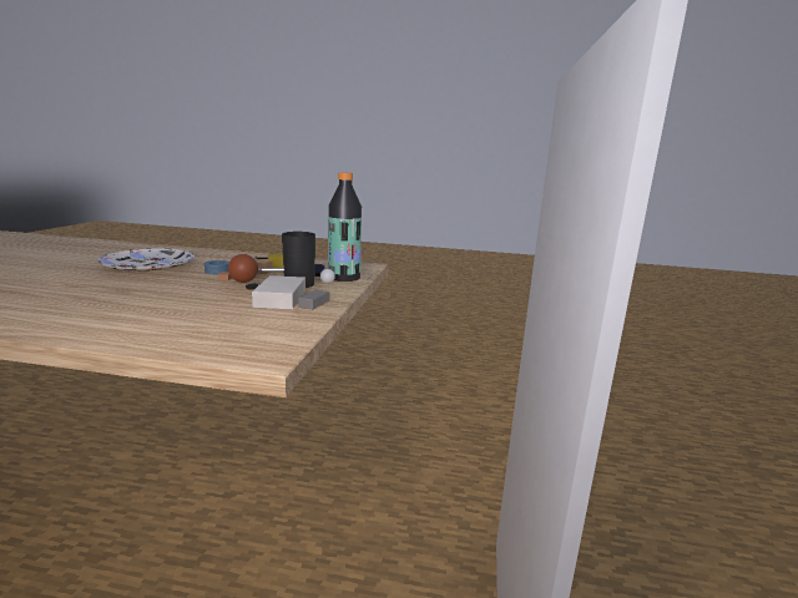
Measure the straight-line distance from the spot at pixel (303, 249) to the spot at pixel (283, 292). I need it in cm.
13.0 cm
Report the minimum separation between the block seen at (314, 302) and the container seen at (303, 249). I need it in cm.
7.1 cm
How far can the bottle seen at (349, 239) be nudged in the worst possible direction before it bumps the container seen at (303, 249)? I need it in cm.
4.1 cm
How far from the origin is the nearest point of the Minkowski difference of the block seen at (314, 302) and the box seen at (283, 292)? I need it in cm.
0.7 cm
